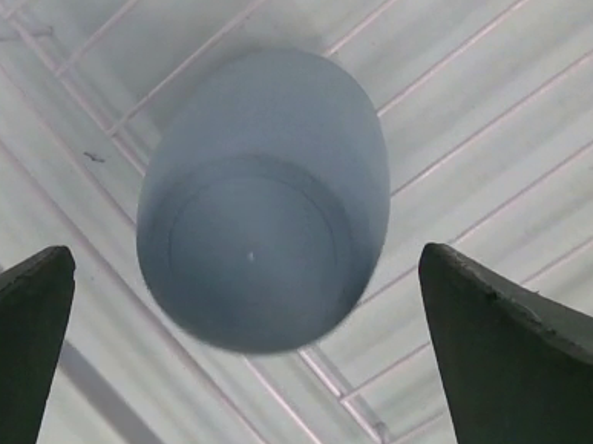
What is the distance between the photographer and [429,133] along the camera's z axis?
0.247m

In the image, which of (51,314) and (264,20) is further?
(264,20)

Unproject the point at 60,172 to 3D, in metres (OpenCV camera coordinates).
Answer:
(-0.103, -0.022, 0.254)

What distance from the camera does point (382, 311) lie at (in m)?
0.269

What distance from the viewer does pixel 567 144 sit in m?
0.248

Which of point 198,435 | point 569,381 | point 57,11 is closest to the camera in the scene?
point 569,381

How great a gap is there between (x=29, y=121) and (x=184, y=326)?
15.8cm

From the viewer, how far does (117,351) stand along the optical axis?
10.92 inches

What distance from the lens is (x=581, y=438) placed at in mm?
80

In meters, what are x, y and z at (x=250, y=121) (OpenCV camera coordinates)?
(-0.010, -0.022, 0.132)

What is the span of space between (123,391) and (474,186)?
7.29 inches

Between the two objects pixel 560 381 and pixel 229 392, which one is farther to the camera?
pixel 229 392

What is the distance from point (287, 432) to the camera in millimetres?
288

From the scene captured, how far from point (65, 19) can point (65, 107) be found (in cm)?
3.7

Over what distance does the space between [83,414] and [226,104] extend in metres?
0.208

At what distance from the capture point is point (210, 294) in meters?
0.130

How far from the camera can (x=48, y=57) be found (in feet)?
0.784

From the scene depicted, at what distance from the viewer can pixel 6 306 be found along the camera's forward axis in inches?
4.27

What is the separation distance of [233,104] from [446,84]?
128 millimetres

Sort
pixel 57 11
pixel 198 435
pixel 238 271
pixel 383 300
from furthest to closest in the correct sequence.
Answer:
1. pixel 198 435
2. pixel 383 300
3. pixel 57 11
4. pixel 238 271

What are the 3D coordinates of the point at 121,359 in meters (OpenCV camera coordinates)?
(-0.082, 0.064, 0.278)

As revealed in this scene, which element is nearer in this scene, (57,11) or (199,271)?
(199,271)

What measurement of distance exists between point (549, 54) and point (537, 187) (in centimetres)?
5.4
